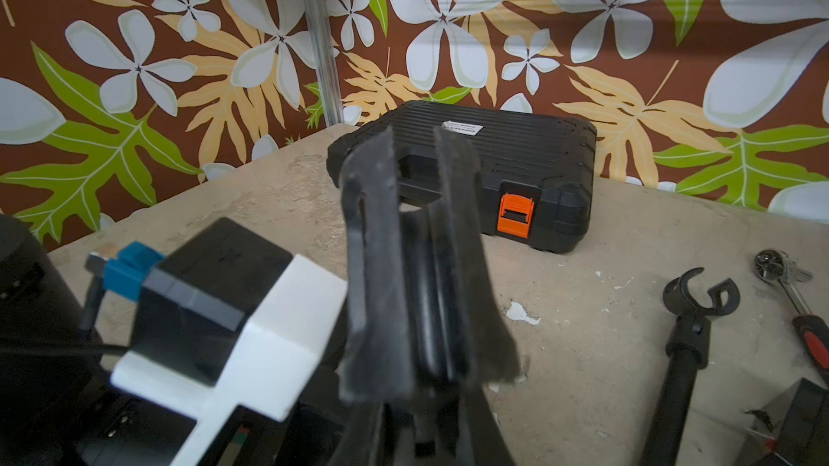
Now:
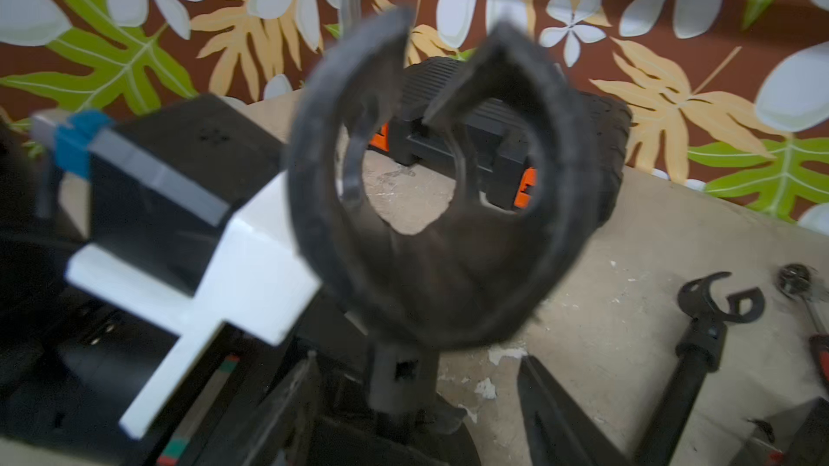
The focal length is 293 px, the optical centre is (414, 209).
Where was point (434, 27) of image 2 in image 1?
[405, 74]
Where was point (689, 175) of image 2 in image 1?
[659, 178]
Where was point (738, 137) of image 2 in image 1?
[695, 138]
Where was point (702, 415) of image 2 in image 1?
[702, 414]
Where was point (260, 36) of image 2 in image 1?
[244, 103]
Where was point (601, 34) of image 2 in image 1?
[556, 64]
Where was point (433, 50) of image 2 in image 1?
[407, 94]
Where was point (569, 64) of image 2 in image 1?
[532, 93]
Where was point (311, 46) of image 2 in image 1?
[293, 105]
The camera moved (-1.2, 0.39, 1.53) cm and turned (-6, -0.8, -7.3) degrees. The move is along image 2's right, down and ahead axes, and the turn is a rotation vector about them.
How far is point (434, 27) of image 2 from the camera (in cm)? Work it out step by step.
Same point in image 1: (405, 74)
Lens distortion: small, but non-square pixels can throw off triangulation
Depth ≈ 60.3 cm
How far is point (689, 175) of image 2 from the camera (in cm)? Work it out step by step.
Same point in image 1: (659, 178)
Lens distortion: small
Without the rotation = (659, 178) rotated by (6, 0.8, 7.3) degrees = (673, 179)
Parallax in x = 673 - 689 = -16 px
Pixels from centre = 673 - 414 = 259 px
Depth = (focal length · move right - pixels from centre · move ahead) / parallax = (293 · (-1.2) - 259 · 1.53) / (-16) = (-351.6 - 396.27) / (-16) = -747.87 / (-16) = 46.7 cm
